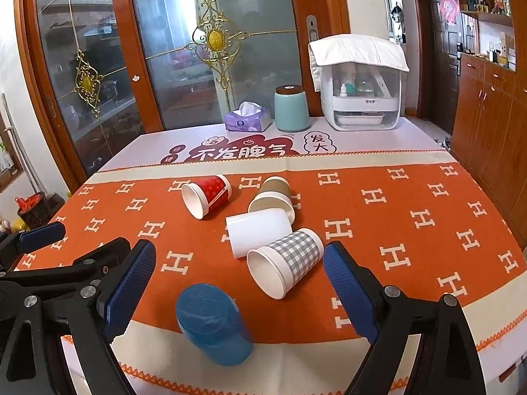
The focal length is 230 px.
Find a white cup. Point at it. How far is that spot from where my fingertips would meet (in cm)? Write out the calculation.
Where the fingertips would meet: pixel (241, 247), depth ≈ 12.9 cm
White cup: pixel (260, 230), depth ≈ 32.3 cm
Forward = object depth − fingertip depth = 32.3 − 12.9 = 19.4 cm
Right of the fingertips ≈ 2.8 cm
Down from the fingertips ≈ 3.0 cm
Straight-line distance = √(forward² + right² + down²) = √(19.4² + 2.8² + 3.0²) = 19.8 cm
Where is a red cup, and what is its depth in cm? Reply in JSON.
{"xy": [209, 195], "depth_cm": 41.7}
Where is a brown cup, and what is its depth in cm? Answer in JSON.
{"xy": [273, 198], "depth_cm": 35.2}
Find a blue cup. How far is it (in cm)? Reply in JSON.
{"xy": [213, 325], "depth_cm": 17.0}
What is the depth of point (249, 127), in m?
0.749
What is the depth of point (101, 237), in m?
0.430
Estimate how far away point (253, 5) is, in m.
0.644
